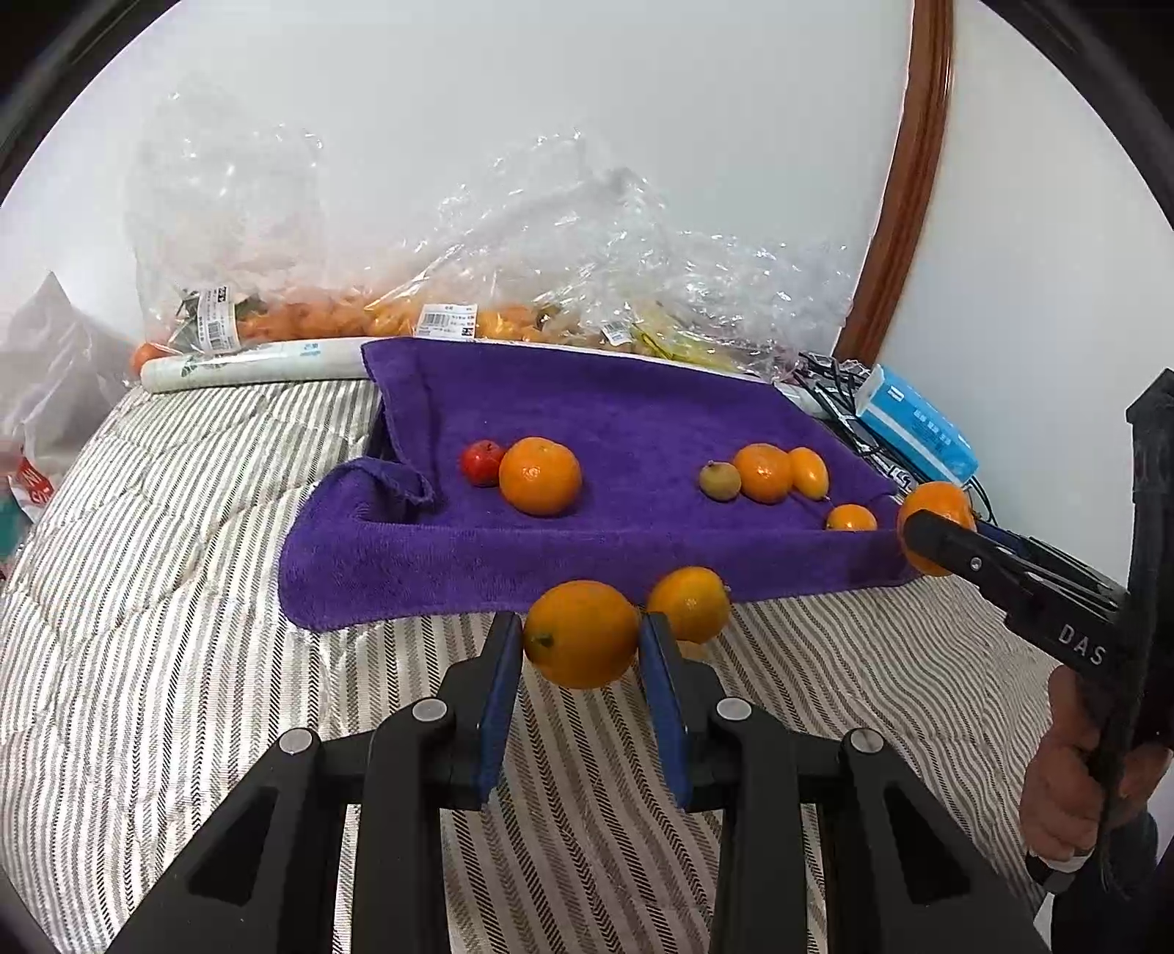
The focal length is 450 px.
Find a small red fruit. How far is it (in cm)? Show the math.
Pixel: (483, 459)
Edge pixels: (475, 486), (486, 439)
Apparent size = √((486 - 475)² + (486 - 439)²) = 48 px
Physical size ≈ 2.5 cm
Distance = focal length × physical size / apparent size = 450 × 2.5 / 48 = 23.4 cm
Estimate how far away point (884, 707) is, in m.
0.172
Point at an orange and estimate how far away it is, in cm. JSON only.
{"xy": [580, 630], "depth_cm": 11.1}
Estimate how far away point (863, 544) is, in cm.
22.2
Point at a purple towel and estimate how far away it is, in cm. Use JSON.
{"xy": [393, 534], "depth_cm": 15.3}
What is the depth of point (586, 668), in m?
0.112
